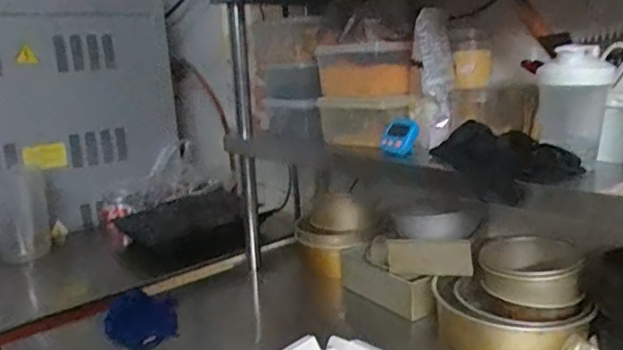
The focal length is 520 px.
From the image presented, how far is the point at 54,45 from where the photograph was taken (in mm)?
1437

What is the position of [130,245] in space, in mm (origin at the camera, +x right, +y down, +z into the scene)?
(-496, 195, 1435)

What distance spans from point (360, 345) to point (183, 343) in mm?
625

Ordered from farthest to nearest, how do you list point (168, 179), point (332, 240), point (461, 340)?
point (168, 179) > point (332, 240) > point (461, 340)

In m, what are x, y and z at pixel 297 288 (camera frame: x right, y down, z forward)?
(-0.036, 0.299, 1.374)

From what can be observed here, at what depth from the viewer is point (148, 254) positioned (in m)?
1.477

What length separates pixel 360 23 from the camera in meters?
0.924

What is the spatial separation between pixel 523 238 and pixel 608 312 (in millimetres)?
172

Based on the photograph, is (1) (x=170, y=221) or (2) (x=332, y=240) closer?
(2) (x=332, y=240)

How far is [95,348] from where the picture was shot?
1113 mm

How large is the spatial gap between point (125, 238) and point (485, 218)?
0.952 metres

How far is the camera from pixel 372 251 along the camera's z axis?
1.106 meters

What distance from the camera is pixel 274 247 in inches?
53.40

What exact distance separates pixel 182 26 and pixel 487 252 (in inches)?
47.42

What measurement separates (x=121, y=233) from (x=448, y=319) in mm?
942

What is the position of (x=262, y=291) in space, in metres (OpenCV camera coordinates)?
(-0.128, 0.306, 1.374)

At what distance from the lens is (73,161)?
1560 mm

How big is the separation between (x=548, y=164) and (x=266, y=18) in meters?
0.762

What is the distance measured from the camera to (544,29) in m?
0.813

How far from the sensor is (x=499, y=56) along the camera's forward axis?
976 millimetres

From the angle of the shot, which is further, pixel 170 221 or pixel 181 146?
pixel 181 146

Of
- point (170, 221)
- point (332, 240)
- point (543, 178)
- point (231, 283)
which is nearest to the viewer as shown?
point (543, 178)

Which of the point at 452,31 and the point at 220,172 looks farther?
the point at 220,172
